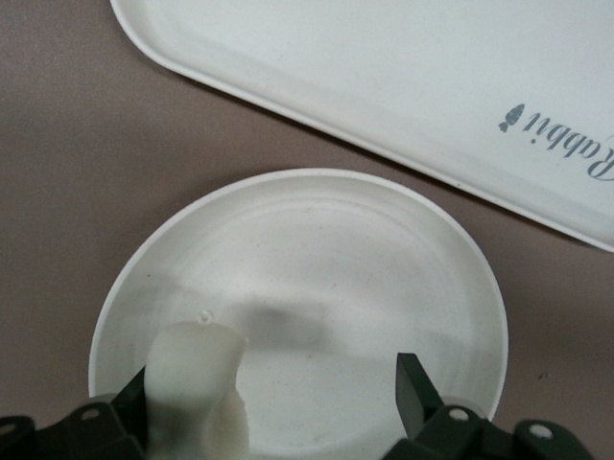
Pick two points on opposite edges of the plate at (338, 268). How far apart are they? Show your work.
Physical size ≈ 18.8 cm
Edges: (102, 310), (505, 317)
Apparent size = sqrt((505 - 102)^2 + (317 - 310)^2) = 403 px
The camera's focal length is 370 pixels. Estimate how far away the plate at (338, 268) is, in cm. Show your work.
Distance = focal length * physical size / apparent size = 370 * 18.8 / 403 = 17.3 cm
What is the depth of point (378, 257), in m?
0.187
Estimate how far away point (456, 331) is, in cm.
19.7
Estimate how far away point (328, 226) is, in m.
0.180
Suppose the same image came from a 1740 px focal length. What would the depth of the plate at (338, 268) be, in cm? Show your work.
Distance = focal length * physical size / apparent size = 1740 * 18.8 / 403 = 81.2 cm
